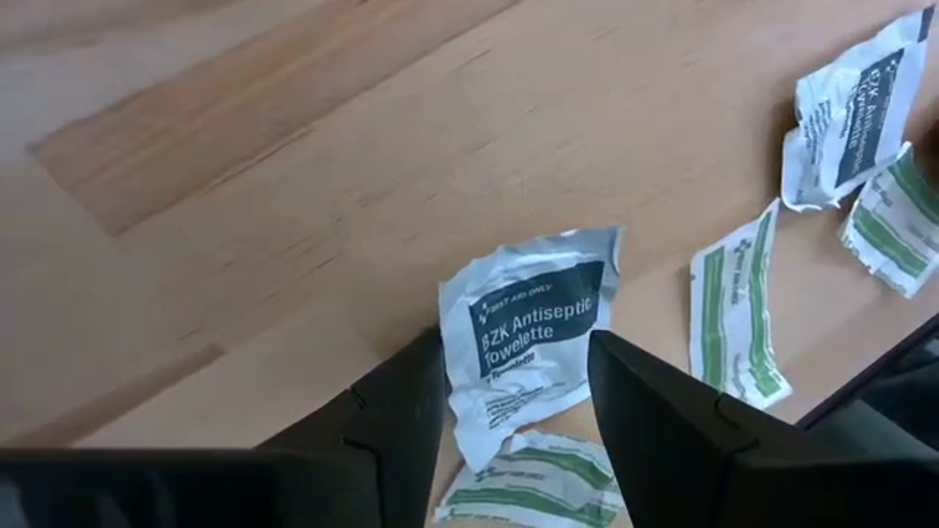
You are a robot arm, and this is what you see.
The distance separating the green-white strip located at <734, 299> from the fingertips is 70 mm.
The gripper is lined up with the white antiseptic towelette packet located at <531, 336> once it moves 2 mm right and 8 mm up.
